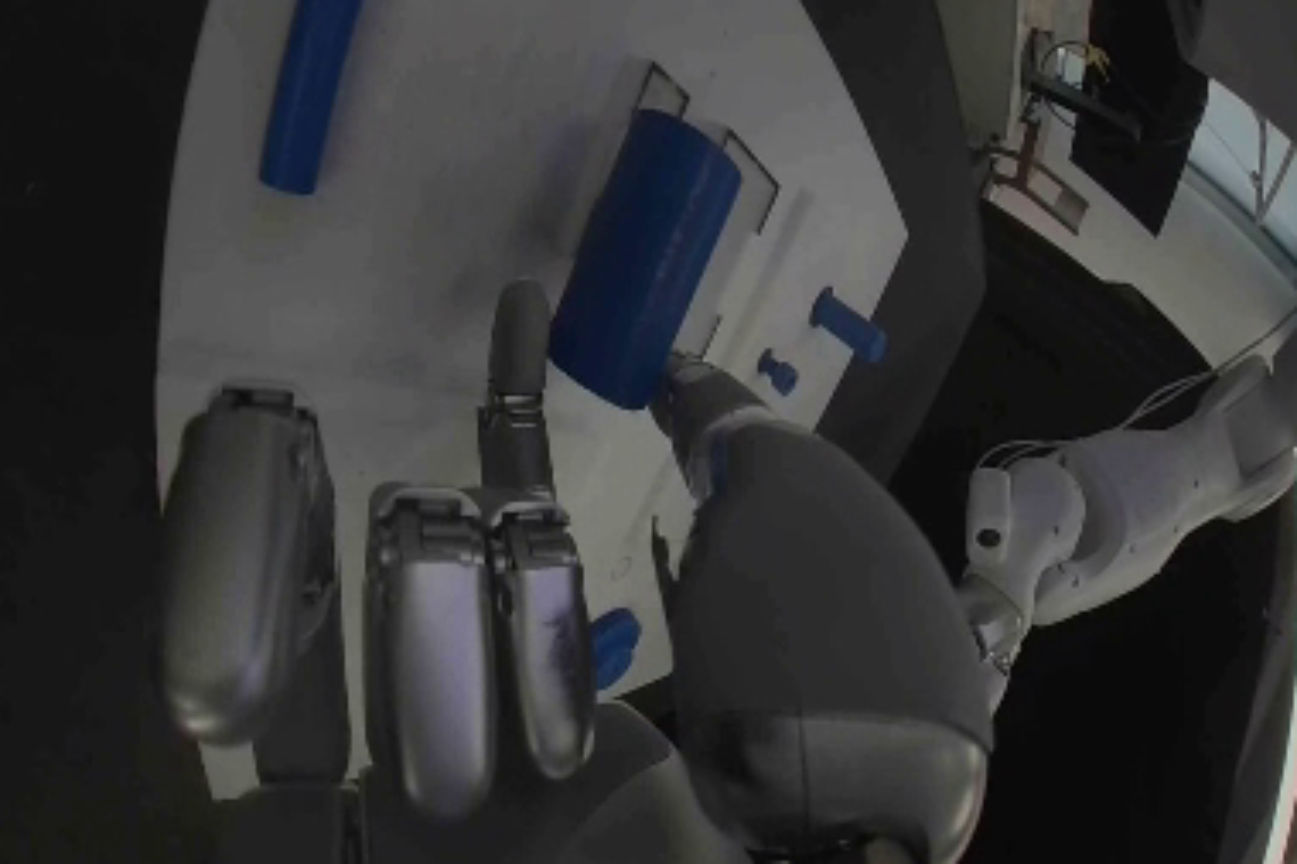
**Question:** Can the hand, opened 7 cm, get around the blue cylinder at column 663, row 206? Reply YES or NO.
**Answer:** YES

